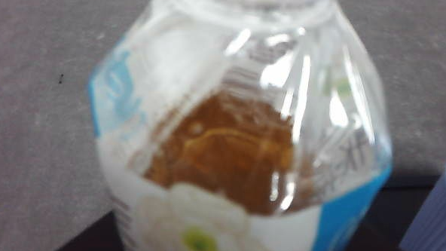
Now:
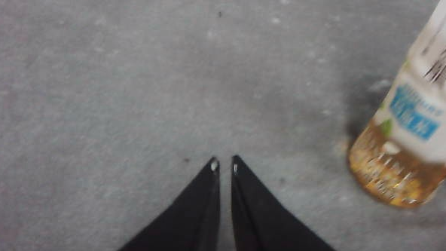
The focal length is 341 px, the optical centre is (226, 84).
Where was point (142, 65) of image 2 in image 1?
out of view
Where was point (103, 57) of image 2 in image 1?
out of view
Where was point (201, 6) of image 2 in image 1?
[37, 71]
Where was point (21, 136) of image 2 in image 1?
out of view
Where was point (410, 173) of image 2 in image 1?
out of view
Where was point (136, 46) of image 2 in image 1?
out of view
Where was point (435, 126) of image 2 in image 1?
out of view
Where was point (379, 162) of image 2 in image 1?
out of view
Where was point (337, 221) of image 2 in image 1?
out of view
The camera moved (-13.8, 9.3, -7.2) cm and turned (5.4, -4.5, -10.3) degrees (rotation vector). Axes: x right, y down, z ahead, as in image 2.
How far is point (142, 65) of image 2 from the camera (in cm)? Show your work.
Match in image 1: out of view, so can't triangulate
Depth by eye ~ 34.0 cm
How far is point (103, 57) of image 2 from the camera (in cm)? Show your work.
Match in image 1: out of view, so can't triangulate
Depth by eye ~ 34.0 cm
